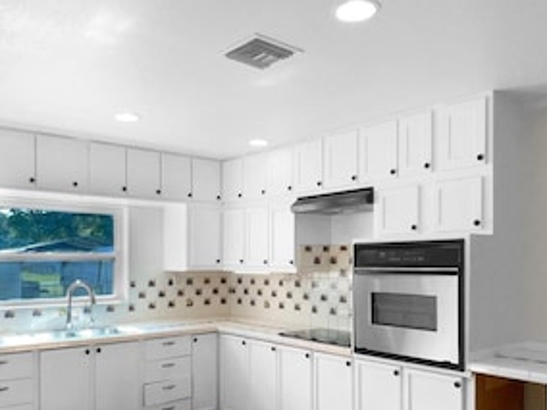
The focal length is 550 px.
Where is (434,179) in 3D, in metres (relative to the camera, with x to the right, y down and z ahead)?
(0.95, -0.12, 3.38)

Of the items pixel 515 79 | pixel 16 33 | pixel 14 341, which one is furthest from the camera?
pixel 14 341

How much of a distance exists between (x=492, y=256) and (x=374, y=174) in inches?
36.9

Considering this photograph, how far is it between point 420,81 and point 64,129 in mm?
2467

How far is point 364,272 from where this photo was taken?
11.5ft

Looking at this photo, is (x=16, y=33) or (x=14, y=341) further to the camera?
(x=14, y=341)

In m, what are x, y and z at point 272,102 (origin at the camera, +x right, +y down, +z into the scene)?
(-0.01, -0.57, 3.37)

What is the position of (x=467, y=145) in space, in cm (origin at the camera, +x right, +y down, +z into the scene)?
(108, -30, 325)

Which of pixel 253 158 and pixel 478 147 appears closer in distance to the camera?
pixel 478 147

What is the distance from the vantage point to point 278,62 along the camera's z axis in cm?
271

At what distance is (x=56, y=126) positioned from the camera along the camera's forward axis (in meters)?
3.91

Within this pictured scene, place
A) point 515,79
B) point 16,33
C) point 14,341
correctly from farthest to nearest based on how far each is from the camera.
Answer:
point 14,341, point 515,79, point 16,33

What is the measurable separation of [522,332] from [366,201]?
49.6 inches

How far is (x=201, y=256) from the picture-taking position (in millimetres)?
4910

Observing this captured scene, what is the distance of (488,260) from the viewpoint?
3.14 m

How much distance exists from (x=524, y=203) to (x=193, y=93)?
2034 millimetres

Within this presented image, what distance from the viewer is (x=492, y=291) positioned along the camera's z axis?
3.14 meters

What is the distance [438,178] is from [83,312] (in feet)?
9.80

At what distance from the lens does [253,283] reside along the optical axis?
5.30 metres

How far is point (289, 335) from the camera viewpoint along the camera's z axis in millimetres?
4127

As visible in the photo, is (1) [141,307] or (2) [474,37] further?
(1) [141,307]

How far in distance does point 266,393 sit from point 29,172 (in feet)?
7.97

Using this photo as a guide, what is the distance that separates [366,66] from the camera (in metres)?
2.79
